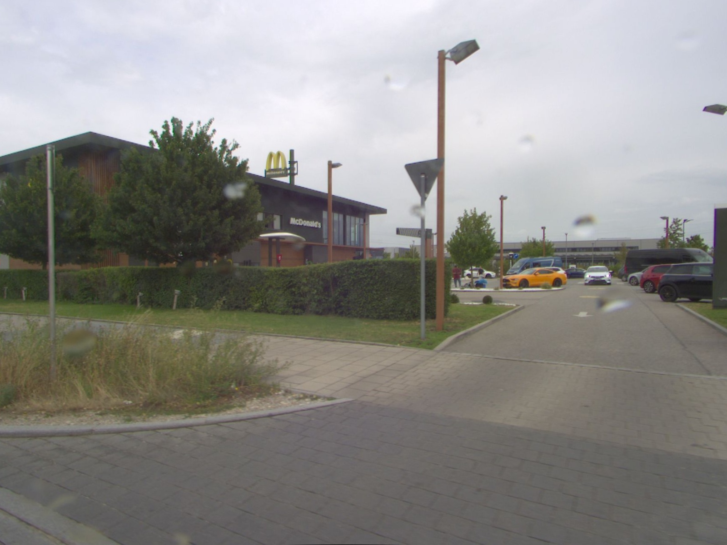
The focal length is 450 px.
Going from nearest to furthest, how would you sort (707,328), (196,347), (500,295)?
(196,347) < (707,328) < (500,295)

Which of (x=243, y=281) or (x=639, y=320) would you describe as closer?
(x=639, y=320)

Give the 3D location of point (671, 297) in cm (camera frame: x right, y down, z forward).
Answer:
(1159, 90, 1737)

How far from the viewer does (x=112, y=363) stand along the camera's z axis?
551 centimetres

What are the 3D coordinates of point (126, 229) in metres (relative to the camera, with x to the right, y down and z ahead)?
(-7.66, -1.35, 14.13)

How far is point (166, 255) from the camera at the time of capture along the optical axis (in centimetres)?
1464

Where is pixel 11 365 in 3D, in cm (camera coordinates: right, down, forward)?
(-441, 112, 537)

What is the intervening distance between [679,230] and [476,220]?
32611 mm

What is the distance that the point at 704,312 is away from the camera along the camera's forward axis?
12890mm

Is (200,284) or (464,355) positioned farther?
(200,284)

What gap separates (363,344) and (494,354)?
230cm

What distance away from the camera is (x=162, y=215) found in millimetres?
13872

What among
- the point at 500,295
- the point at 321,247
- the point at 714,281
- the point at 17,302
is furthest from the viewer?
the point at 321,247

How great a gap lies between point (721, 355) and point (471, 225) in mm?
22560

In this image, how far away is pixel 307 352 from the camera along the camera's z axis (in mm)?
7517

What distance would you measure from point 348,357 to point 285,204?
3930 centimetres

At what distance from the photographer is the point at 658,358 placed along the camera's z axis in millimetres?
6974

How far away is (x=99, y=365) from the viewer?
5.58 metres

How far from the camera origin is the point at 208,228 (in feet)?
47.2

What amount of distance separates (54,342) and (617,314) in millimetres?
13918

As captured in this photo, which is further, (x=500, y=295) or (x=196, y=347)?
(x=500, y=295)

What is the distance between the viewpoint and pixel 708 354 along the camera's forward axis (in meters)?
7.26

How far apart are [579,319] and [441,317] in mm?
4569
